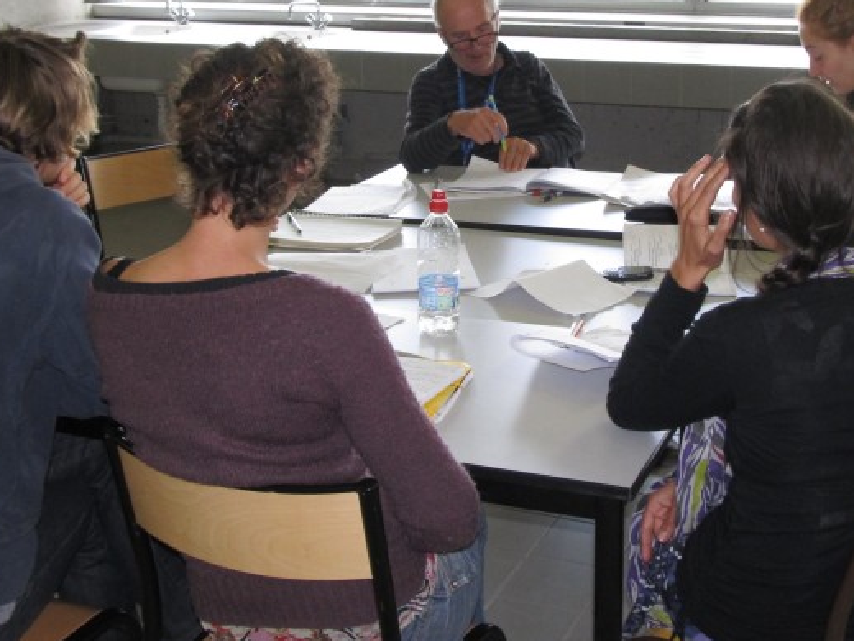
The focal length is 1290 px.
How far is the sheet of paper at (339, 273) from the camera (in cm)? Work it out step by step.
Edge pixels: (273, 267), (393, 267)
Actual size ≈ 23.8 cm
Apparent size = 393 − 273 = 120 px
Distance = focal length × actual size ÷ apparent size = 1290 × 23.8 ÷ 120 = 255.8 cm
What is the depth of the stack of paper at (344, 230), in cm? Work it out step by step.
Edge pixels: (272, 232), (401, 238)
Actual size ≈ 28.0 cm
Apparent size = √((401 − 272)² + (238 − 232)²) = 129 px
Distance = focal length × actual size ÷ apparent size = 1290 × 28.0 ÷ 129 = 280.0 cm
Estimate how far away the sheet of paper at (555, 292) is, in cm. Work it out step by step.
Edge pixels: (477, 294), (632, 292)
Actual size ≈ 29.1 cm
Apparent size = √((632 − 477)² + (294 − 292)²) = 155 px
Distance = focal length × actual size ÷ apparent size = 1290 × 29.1 ÷ 155 = 242.2 cm
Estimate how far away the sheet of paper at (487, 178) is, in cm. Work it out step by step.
Edge pixels: (446, 190), (540, 170)
Actual size ≈ 24.3 cm
Apparent size = √((540 − 446)² + (190 − 170)²) = 96 px
Distance = focal length × actual size ÷ apparent size = 1290 × 24.3 ÷ 96 = 326.5 cm
